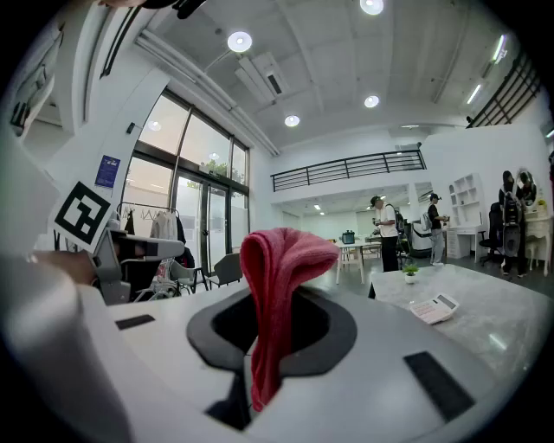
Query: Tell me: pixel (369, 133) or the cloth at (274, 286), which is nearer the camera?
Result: The cloth at (274, 286).
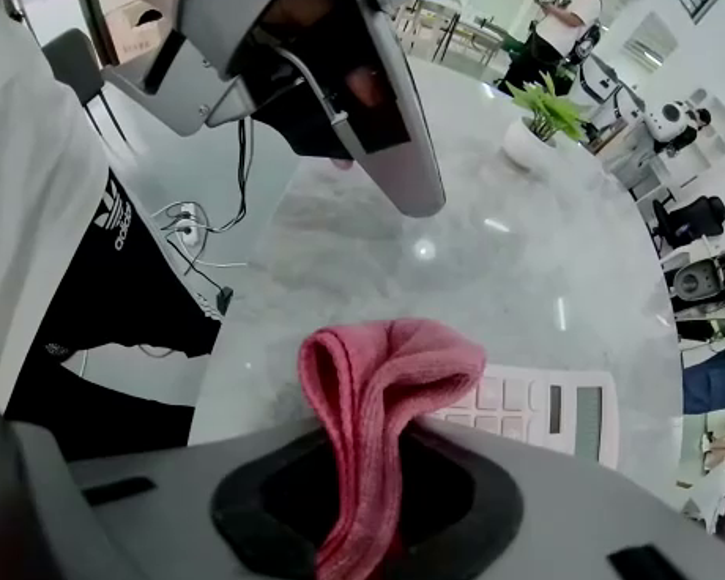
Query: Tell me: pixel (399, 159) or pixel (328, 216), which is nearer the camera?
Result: Pixel (399, 159).
